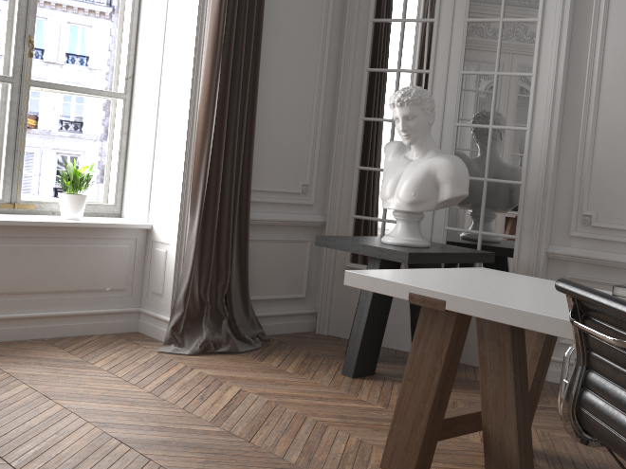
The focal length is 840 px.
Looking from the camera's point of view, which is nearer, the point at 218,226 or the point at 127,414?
the point at 127,414

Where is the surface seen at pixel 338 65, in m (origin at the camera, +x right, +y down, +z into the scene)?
(0.18, -1.18, 5.81)

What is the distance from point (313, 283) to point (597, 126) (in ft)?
7.30

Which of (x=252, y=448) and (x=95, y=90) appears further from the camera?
(x=95, y=90)

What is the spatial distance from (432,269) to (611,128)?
1816mm

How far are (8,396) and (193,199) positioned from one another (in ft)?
5.35

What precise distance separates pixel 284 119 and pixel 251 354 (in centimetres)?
157

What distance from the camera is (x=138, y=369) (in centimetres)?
454

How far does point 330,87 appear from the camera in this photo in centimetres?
579

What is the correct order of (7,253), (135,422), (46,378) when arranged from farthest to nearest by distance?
(7,253) → (46,378) → (135,422)

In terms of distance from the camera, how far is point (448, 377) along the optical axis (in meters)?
3.13

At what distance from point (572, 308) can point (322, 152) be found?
12.4 feet

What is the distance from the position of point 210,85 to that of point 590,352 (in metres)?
3.38

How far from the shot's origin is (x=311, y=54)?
18.5ft

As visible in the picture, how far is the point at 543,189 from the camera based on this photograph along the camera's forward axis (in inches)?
194

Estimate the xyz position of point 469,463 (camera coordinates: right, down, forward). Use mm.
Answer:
(640, 939, 3440)

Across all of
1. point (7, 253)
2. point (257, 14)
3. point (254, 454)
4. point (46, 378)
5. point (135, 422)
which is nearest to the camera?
point (254, 454)

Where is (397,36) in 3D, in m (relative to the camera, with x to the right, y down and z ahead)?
(0.56, -1.32, 5.49)

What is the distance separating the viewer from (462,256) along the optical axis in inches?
184

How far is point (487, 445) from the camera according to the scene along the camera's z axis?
3.31 meters

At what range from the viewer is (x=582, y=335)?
2188mm

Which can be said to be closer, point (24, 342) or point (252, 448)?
point (252, 448)

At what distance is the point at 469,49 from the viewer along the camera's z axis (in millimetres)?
5209
